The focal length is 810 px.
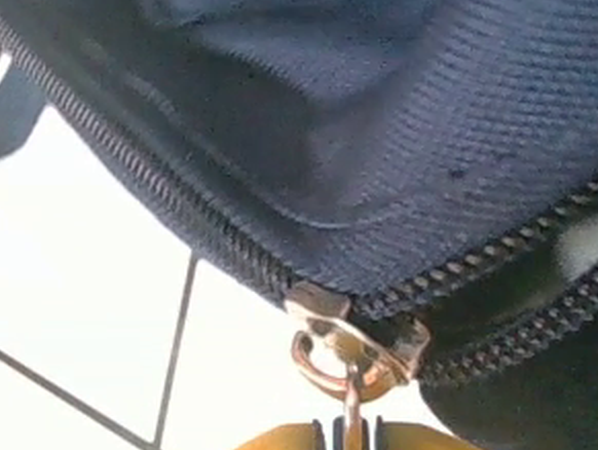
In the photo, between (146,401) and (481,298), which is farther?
(146,401)

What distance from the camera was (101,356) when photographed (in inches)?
9.05

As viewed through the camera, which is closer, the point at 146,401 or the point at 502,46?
the point at 502,46

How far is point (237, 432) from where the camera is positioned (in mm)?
200

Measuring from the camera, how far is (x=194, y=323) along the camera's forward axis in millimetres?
209

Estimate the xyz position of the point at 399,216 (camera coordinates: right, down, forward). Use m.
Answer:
(0.009, -0.001, 0.072)

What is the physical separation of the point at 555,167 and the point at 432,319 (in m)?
0.021

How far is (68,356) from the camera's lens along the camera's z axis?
238mm

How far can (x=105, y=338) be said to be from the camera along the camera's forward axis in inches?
9.01

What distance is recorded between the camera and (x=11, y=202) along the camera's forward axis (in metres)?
0.254

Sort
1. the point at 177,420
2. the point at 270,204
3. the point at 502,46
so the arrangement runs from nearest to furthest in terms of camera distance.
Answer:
the point at 502,46 → the point at 270,204 → the point at 177,420

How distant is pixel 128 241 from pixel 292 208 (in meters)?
0.151

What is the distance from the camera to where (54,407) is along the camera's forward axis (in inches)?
9.54

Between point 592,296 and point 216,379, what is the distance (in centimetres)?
14.9

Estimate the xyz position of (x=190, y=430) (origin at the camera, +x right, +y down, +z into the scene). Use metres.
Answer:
(-0.027, 0.052, 0.210)

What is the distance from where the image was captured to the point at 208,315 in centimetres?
20.6

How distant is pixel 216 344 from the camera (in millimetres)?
204

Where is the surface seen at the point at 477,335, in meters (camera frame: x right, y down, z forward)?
(0.016, 0.010, 0.075)

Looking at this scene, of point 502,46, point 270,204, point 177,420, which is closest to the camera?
point 502,46
